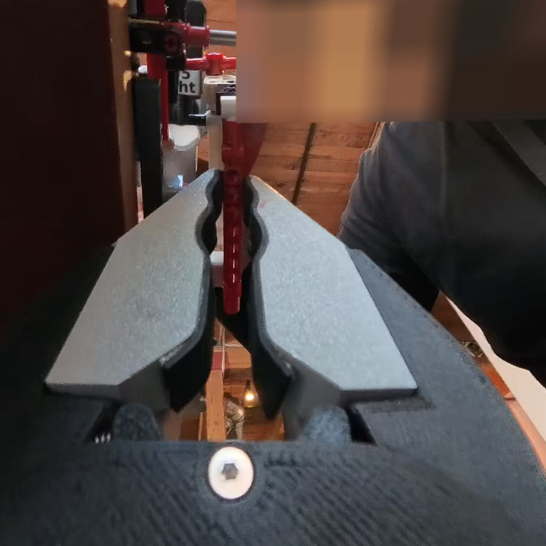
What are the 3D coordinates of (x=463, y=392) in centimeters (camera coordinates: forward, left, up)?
(7.2, -3.1, -1.9)

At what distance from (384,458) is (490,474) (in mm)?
16

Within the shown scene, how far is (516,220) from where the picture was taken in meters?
0.299

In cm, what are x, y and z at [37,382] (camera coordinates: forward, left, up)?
(6.5, 4.1, -1.8)

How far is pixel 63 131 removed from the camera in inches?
3.10

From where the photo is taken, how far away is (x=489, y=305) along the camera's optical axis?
1.108 feet

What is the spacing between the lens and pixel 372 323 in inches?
3.19

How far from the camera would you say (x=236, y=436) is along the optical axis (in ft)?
14.301

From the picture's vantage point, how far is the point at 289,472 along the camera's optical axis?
5.6cm

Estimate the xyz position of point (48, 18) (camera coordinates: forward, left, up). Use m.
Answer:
(0.061, 0.044, 0.050)

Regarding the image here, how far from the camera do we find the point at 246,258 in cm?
16.2

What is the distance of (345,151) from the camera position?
3.378 meters

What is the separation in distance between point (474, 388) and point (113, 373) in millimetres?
62

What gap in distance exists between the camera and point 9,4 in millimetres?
58
